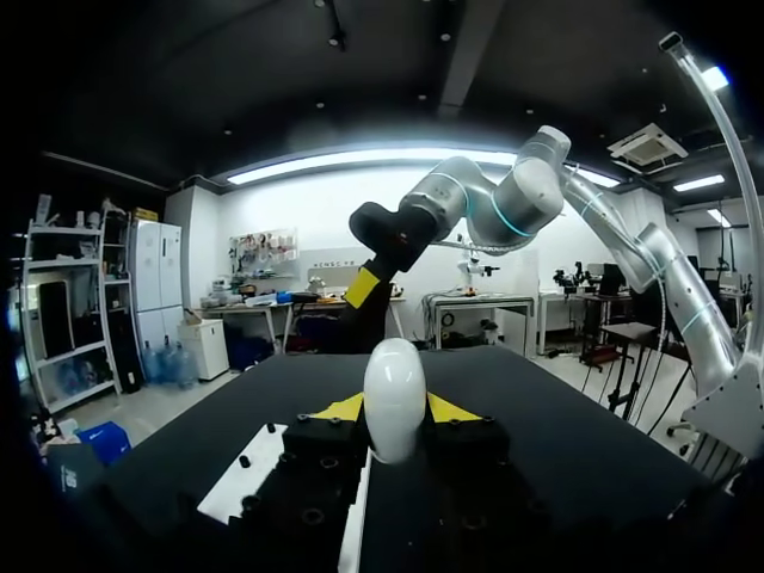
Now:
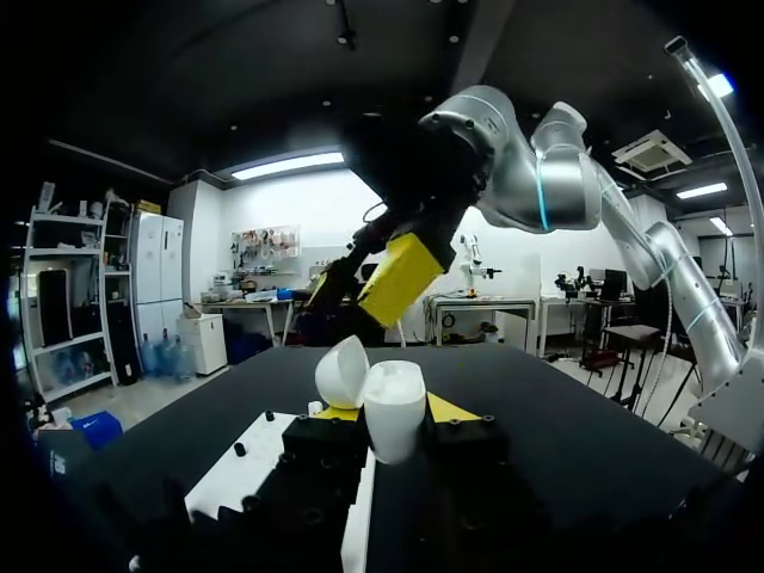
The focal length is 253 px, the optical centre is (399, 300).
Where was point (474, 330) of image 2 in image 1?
[474, 327]
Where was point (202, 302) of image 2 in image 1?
[202, 308]
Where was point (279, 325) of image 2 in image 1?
[280, 328]
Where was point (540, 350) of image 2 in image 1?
[540, 346]
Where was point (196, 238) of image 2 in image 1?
[194, 243]
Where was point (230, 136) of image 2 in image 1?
[225, 141]
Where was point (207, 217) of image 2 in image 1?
[204, 223]
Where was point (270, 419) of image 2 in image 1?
[272, 431]
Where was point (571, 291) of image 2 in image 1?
[569, 287]
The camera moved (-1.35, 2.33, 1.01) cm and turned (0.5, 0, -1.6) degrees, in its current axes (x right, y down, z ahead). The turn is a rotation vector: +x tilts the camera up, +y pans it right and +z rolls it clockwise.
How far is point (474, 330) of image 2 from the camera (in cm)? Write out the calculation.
In image 1: (474, 327)
Lens distortion: small
With the camera's turn undone = (474, 327) rotated by (-0.5, 0, 1.6) degrees = (473, 331)
Shift in x = 473 - 474 = -1 px, too small to triangulate
Depth by eye: about 312.1 cm
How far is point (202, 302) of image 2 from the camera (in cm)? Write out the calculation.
In image 1: (202, 308)
Lens distortion: too large to triangulate
Depth by eye: about 257.2 cm
